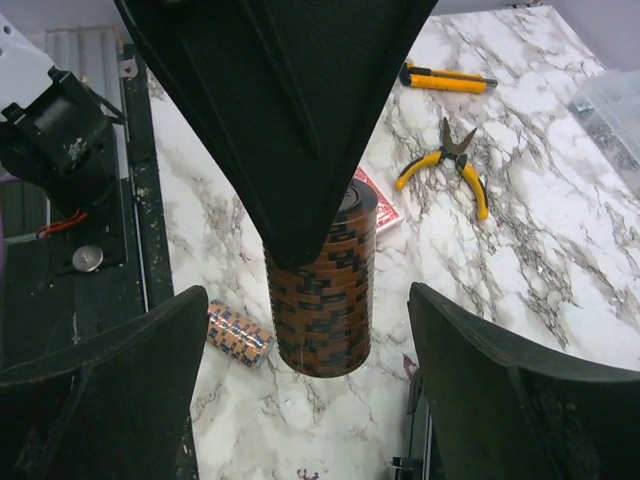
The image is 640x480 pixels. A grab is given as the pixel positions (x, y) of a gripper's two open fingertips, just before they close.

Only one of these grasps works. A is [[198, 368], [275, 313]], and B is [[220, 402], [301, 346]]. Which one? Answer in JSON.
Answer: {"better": "A", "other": "slips"}

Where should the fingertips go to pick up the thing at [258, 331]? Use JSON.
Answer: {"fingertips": [[221, 367], [256, 315]]}

